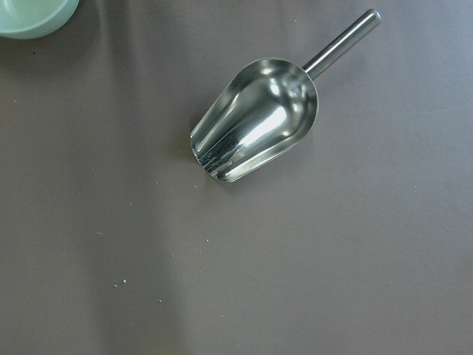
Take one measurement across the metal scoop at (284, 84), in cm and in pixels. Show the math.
Real span ≈ 8.3 cm
Edges: (260, 60), (316, 115)
Apparent span = sqrt((316 - 260)^2 + (115 - 60)^2) = 78 px
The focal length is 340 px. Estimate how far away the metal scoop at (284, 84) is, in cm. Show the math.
Distance = focal length * real span / apparent span = 340 * 8.3 / 78 = 36.2 cm
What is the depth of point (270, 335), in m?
0.39
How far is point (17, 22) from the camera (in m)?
0.37
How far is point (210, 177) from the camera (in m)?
0.39
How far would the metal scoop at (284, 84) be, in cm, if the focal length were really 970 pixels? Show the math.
Distance = focal length * real span / apparent span = 970 * 8.3 / 78 = 103.2 cm
